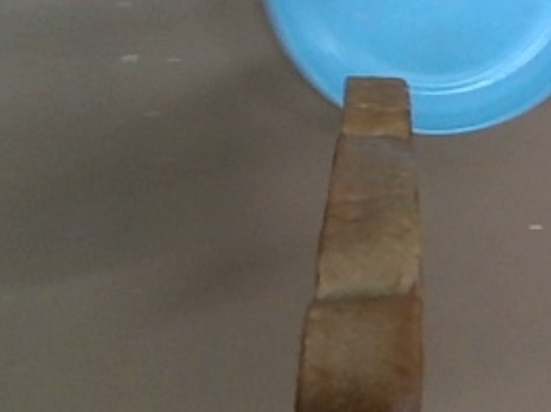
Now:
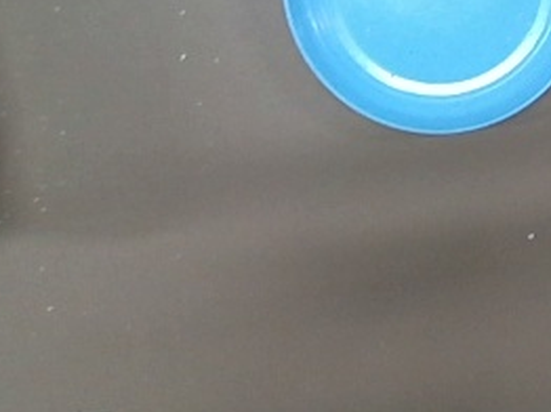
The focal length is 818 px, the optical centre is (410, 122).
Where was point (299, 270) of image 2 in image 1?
[283, 291]
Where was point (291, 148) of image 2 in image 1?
[269, 157]
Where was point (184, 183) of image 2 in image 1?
[139, 208]
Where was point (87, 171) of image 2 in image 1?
[11, 205]
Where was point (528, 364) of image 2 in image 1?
[532, 357]
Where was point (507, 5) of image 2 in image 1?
out of view
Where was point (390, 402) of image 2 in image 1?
out of view
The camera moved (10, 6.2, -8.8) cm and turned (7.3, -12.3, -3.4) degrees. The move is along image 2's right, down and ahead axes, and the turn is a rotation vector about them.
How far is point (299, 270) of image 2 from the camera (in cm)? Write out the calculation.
Match in image 1: (283, 291)
Lens distortion: small
Corrected for the turn = (283, 291) rotated by (-7.3, 12.3, 3.4) degrees = (445, 398)
Parallax in x = 445 - 299 = 146 px
Pixels from centre = 445 - 410 = 35 px
Depth = (focal length × move right - pixels from centre × move ahead) / parallax = (818 × 10 - 35 × (-8.8)) / 146 = (8180 - (-308)) / 146 = 8488 / 146 = 58.1 cm
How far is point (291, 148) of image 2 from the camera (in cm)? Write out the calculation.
Match in image 1: (269, 157)
Lens distortion: small
Corrected for the turn = (269, 157) rotated by (-7.3, 12.3, 3.4) degrees = (441, 258)
Parallax in x = 441 - 291 = 150 px
Pixels from centre = 441 - 410 = 31 px
Depth = (focal length × move right - pixels from centre × move ahead) / parallax = (818 × 10 - 31 × (-8.8)) / 150 = (8180 - (-272.8)) / 150 = 8452.8 / 150 = 56.4 cm
